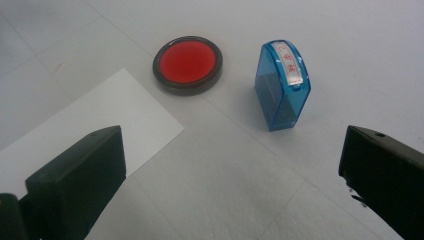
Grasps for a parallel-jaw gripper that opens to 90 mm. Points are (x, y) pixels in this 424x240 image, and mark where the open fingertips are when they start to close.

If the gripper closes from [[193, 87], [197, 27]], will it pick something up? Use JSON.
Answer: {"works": false, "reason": "finger_hits_object"}

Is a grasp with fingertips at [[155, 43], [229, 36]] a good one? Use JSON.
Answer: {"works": false, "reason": "slips"}

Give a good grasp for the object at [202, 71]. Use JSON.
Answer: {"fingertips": [[145, 79], [231, 57]]}

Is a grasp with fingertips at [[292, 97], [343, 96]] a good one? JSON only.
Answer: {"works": false, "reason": "finger_hits_object"}

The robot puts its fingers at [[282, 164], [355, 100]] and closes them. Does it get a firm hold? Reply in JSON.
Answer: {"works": false, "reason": "misses"}

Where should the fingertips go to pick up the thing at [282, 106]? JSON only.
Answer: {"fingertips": [[246, 127], [303, 55]]}

